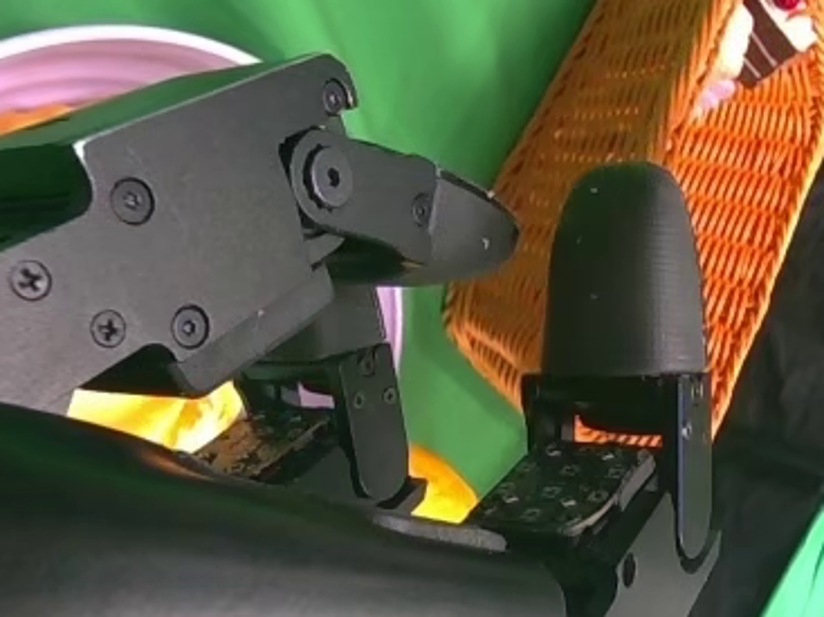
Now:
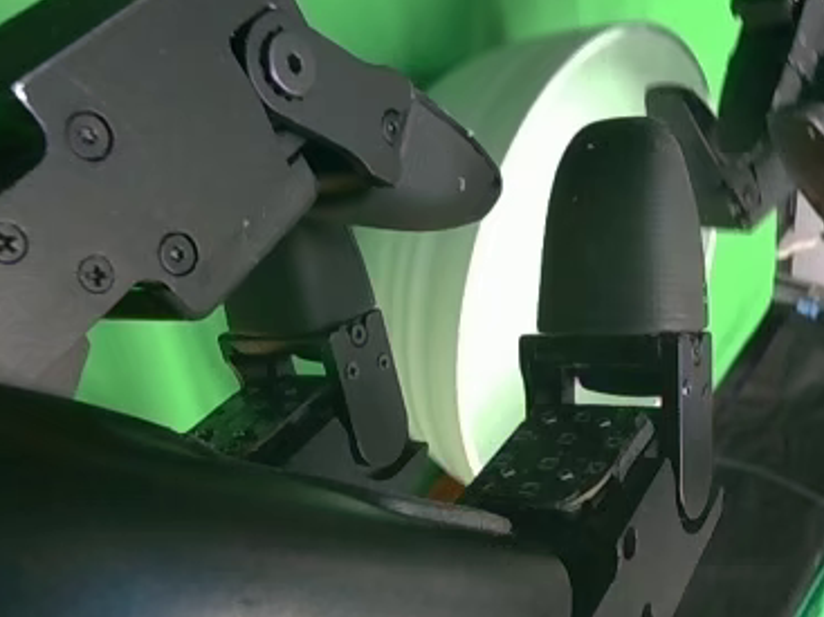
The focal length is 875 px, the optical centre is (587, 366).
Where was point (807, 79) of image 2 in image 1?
out of view
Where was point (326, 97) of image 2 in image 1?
on the gripper
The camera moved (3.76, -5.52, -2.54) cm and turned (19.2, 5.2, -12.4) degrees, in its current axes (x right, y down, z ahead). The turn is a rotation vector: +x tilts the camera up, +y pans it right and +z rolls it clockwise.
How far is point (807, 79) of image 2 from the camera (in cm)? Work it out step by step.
Match in image 1: out of view, so can't triangulate
Depth by eye ≈ 30.0 cm
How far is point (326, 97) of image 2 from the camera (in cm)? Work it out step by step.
Match in image 1: it moves with the camera, so can't triangulate
Depth by eye ≈ 8.2 cm
